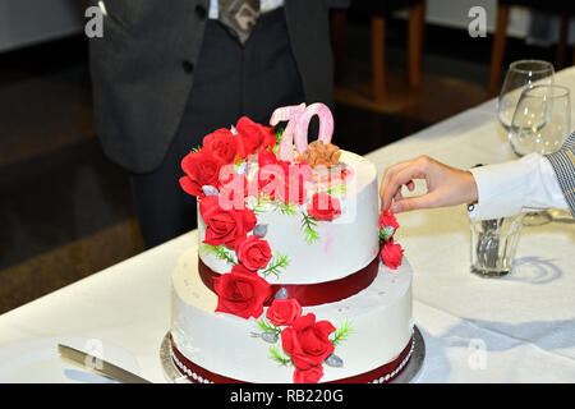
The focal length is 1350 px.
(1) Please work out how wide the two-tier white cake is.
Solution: About 0.32 metres, judging by the image.
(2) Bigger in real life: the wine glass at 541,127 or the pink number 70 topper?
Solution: Probably the wine glass.
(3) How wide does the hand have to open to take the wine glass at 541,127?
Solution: Approximately 0.09 metres.
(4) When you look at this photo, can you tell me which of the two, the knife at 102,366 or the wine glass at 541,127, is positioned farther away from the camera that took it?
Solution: It's the wine glass.
